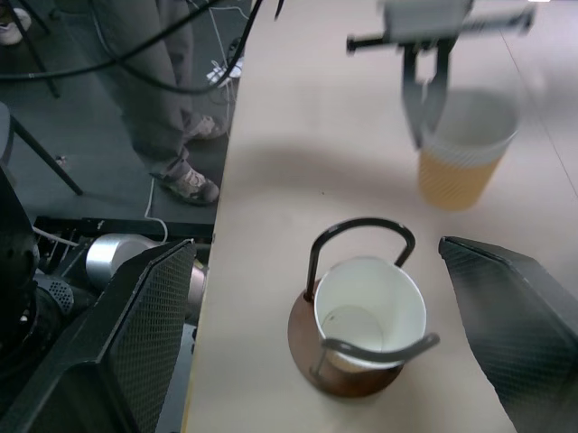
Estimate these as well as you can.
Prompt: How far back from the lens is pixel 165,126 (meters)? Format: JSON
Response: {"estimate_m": 1.084}

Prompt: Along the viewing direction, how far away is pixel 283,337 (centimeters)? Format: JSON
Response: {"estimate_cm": 31.2}

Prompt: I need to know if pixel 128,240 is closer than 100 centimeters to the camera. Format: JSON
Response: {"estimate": true}

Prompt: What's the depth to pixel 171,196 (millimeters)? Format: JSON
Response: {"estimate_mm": 1343}

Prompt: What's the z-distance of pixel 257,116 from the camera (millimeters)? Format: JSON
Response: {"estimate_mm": 456}

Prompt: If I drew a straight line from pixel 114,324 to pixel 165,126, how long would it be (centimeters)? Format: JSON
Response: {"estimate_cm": 111.5}

